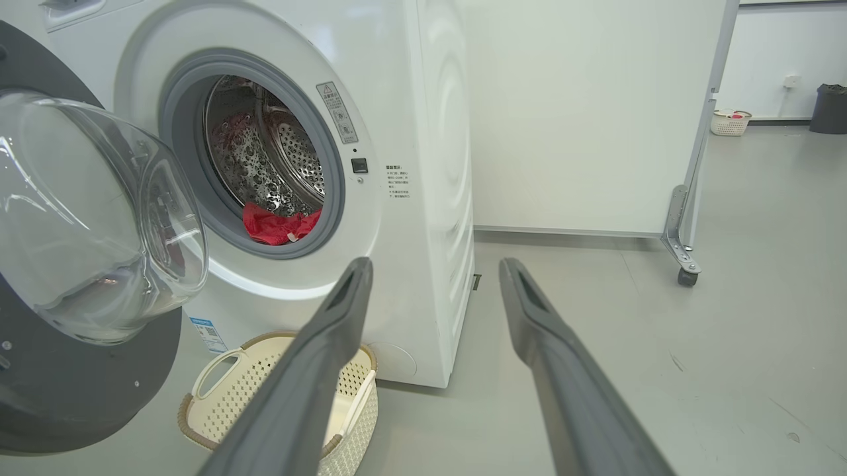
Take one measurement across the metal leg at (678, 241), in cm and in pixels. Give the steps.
Real size ≈ 24.6 cm
Edges: (671, 196), (685, 285)
Size in pixels = √((685 − 671)² + (285 − 196)²) = 90 px
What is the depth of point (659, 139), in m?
0.806
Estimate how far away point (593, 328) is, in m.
0.746
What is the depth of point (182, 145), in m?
0.526
